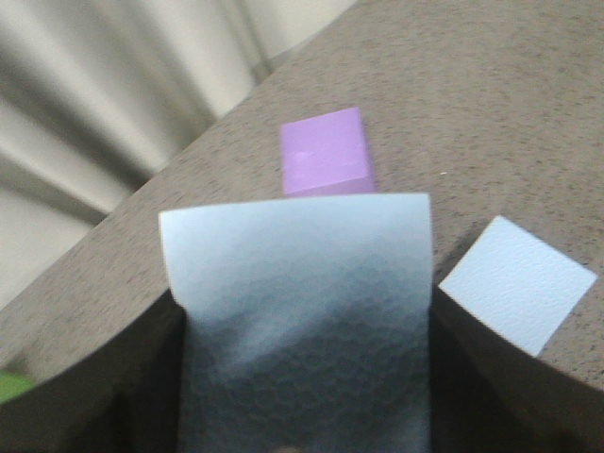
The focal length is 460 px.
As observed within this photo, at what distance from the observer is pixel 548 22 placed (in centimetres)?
39.3

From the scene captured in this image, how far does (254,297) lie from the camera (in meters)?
0.095

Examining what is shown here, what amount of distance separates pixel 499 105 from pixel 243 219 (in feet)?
1.092

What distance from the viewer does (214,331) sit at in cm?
9.7

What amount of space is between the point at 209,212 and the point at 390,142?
30.6cm

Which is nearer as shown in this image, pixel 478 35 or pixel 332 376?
pixel 332 376

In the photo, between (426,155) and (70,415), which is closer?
(70,415)

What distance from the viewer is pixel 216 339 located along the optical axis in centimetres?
9.6

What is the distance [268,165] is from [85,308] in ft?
0.641

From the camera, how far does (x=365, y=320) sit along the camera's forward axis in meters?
0.095

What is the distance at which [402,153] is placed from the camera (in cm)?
37.5

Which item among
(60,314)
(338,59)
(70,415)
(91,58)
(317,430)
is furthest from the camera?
(338,59)

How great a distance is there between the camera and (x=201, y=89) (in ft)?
1.407

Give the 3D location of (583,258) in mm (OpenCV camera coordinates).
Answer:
(184, 34, 305)

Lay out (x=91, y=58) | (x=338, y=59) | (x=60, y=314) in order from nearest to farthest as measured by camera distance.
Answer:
(x=91, y=58), (x=60, y=314), (x=338, y=59)

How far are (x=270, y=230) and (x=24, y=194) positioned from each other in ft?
1.180

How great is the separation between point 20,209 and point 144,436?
1.185 ft

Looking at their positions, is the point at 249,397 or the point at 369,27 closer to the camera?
the point at 249,397

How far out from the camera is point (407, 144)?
1.238 feet

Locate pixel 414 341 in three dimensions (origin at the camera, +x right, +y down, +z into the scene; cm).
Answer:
(2.3, 2.8, 9.7)

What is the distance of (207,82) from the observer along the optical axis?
42.1cm

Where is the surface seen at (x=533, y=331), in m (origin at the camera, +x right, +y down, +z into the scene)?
(0.119, 0.065, 0.241)
